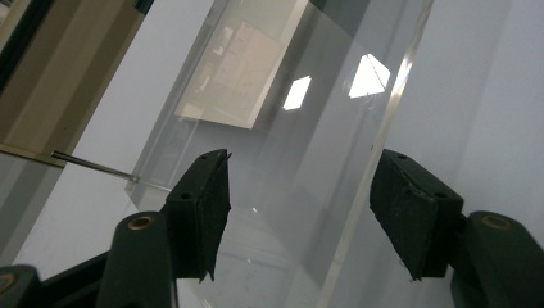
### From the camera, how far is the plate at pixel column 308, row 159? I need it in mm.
That's 157 millimeters.

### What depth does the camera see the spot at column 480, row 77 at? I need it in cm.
Its depth is about 12 centimeters.

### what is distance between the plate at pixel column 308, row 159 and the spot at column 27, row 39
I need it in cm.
Estimated: 108 centimeters.

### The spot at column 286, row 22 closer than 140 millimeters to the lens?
no

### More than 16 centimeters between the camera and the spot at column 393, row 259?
no

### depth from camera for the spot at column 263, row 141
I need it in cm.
I'd estimate 18 centimeters.

